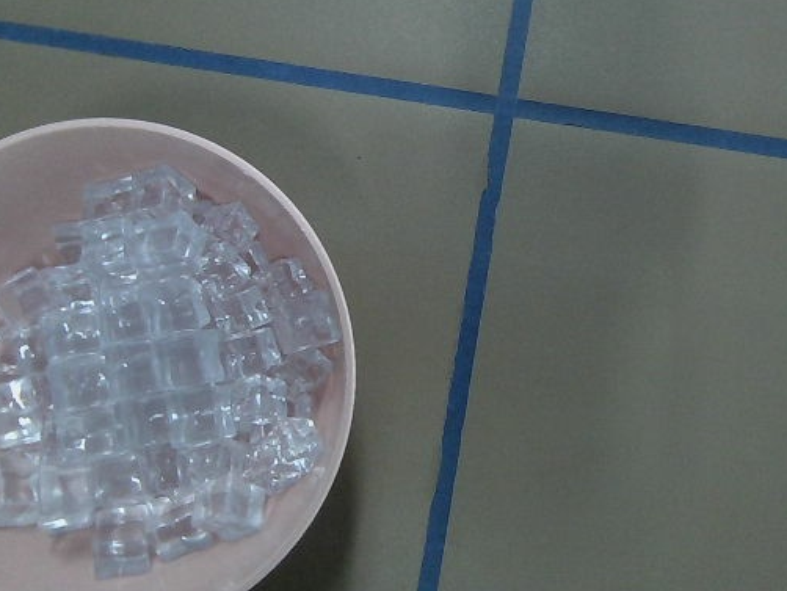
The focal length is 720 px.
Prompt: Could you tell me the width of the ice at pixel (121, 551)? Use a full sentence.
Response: In reality, the ice at pixel (121, 551) is 0.023 m wide.

